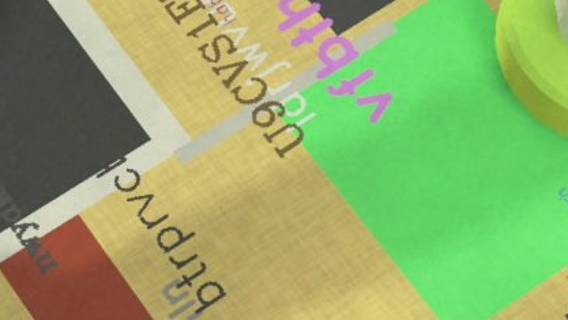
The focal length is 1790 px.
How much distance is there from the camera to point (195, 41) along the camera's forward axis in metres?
0.946

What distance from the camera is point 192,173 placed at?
36.01 inches

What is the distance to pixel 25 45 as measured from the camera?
94.1 centimetres

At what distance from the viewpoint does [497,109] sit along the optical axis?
0.936 meters

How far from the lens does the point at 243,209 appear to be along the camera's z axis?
908mm

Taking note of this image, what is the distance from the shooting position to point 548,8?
0.922m
